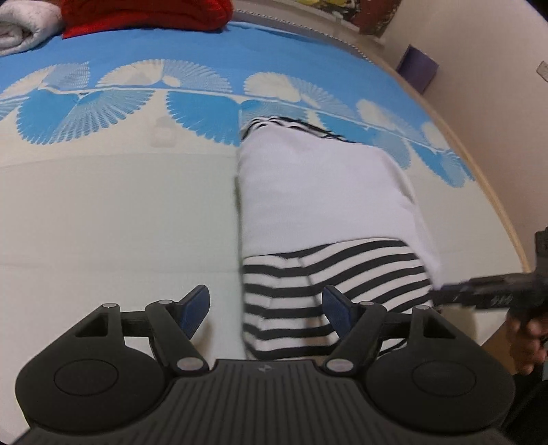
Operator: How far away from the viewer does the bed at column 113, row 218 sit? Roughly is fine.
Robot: about 10 inches
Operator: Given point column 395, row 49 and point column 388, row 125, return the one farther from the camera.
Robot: point column 395, row 49
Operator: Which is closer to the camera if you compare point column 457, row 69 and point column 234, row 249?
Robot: point column 234, row 249
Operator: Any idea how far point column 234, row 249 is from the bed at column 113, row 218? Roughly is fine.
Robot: about 6 inches
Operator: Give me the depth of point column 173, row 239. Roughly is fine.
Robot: about 10 inches
